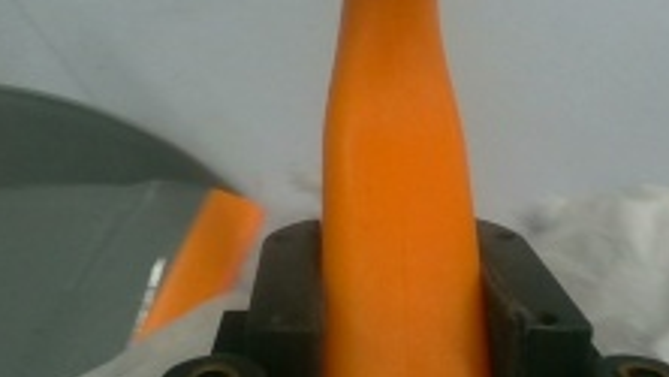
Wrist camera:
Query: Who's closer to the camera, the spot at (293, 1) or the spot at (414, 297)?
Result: the spot at (414, 297)
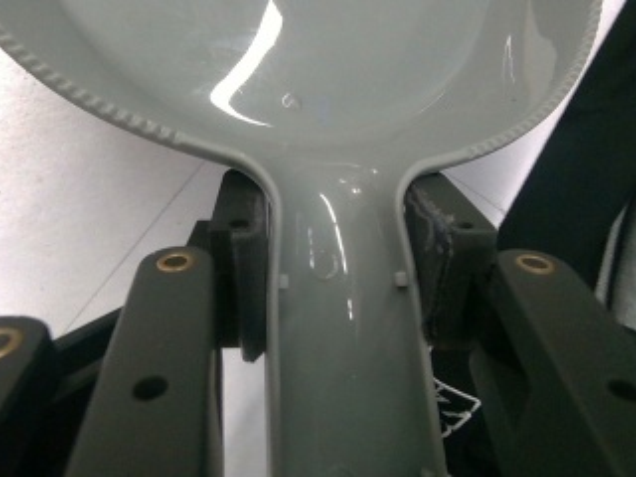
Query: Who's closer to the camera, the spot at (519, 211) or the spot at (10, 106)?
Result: the spot at (10, 106)
